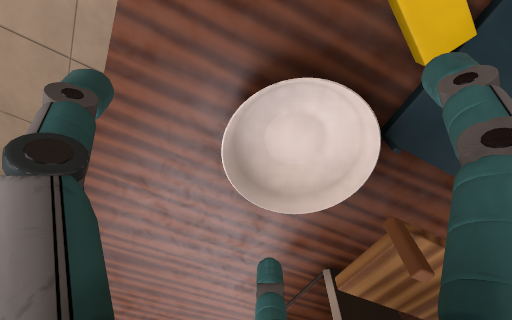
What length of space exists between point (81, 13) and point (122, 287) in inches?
42.33

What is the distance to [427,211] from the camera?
0.407 metres

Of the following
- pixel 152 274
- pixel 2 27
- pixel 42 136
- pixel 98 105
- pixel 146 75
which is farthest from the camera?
pixel 2 27

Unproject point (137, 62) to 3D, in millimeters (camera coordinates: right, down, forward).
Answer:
(-135, -111, 294)

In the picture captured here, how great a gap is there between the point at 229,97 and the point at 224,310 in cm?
49.3

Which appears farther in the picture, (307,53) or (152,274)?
(152,274)

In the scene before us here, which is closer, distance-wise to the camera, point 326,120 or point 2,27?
point 326,120

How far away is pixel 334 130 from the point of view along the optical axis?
1.061 ft

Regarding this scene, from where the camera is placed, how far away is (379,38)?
0.276 metres

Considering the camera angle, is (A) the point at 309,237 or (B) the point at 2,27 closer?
(A) the point at 309,237

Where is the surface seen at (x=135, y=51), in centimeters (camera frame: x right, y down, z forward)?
(-13.4, -12.1, 28.8)

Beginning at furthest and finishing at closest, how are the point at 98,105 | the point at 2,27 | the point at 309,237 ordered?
the point at 2,27 > the point at 309,237 > the point at 98,105

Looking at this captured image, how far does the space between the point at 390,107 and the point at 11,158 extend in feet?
1.128

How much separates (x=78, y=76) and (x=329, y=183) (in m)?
0.301

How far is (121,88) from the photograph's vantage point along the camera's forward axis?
1.020ft

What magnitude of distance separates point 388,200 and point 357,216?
5.3 cm

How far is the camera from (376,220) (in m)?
0.420

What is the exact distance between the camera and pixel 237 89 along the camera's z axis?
0.309 metres

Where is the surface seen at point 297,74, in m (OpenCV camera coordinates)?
(0.048, -0.099, 0.298)

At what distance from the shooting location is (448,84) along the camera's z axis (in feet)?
0.357

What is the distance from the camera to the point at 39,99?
4.053ft

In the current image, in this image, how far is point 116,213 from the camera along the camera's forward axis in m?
0.424

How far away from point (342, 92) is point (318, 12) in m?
0.085
